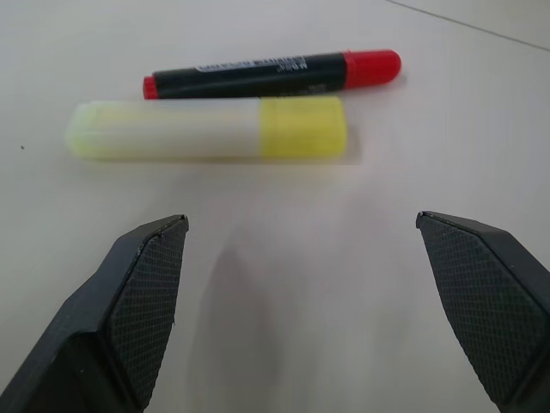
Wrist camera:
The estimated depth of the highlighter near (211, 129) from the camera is 5.5 in.
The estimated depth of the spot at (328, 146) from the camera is 5.7 in.
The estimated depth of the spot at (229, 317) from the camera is 4.4 in.
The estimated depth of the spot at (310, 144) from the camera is 5.6 in.
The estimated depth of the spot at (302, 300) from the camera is 4.6 in.
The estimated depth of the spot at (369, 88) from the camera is 7.3 in.
